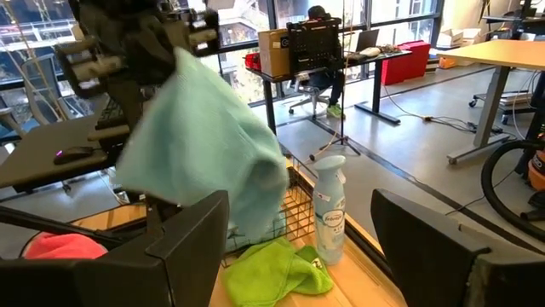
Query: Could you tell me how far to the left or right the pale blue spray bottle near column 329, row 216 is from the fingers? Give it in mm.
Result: 82 millimeters to the right
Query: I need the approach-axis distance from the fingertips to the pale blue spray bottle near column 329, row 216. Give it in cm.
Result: about 33.3 centimeters
